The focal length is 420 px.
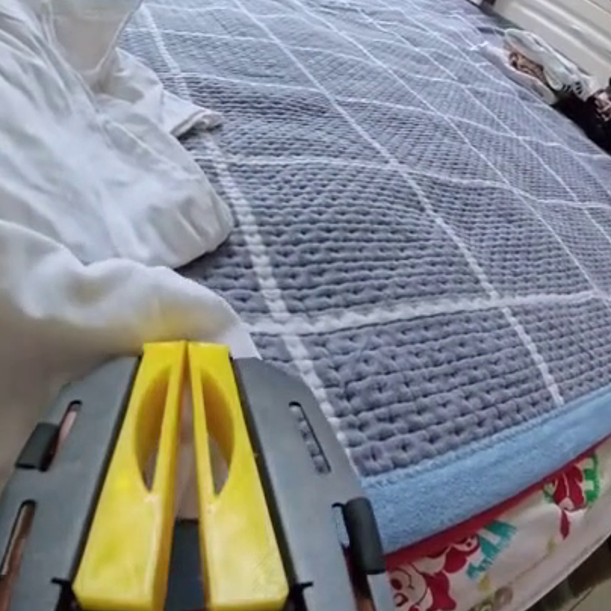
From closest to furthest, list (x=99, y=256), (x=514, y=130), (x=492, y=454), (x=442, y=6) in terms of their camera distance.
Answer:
(x=99, y=256)
(x=492, y=454)
(x=514, y=130)
(x=442, y=6)

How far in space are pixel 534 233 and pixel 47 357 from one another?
0.47m

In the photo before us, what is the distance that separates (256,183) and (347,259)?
9.1cm

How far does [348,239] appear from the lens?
0.30 metres

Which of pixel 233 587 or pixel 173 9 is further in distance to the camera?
pixel 173 9

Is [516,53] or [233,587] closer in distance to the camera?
[233,587]

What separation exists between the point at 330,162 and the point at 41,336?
306mm

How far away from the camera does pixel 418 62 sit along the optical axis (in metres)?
0.76

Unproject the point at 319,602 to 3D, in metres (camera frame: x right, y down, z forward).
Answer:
(0.005, 0.047, 0.059)

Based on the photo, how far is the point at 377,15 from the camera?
95.8cm

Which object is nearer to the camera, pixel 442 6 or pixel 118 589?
pixel 118 589

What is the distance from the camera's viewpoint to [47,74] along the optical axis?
0.708 ft

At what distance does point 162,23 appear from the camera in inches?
20.20

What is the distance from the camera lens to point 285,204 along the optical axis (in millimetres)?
303

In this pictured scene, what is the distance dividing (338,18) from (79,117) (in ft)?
2.58

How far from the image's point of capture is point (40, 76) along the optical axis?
20.8 centimetres

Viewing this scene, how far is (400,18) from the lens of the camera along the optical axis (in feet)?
3.31

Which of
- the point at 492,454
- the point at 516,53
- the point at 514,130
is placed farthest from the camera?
the point at 516,53

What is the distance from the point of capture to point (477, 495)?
0.20m

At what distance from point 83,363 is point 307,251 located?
18.2 centimetres

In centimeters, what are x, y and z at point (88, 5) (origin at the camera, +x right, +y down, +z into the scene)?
(-17.9, -28.9, 30.8)

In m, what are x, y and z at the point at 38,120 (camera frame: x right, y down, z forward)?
(-0.134, -0.104, 0.184)
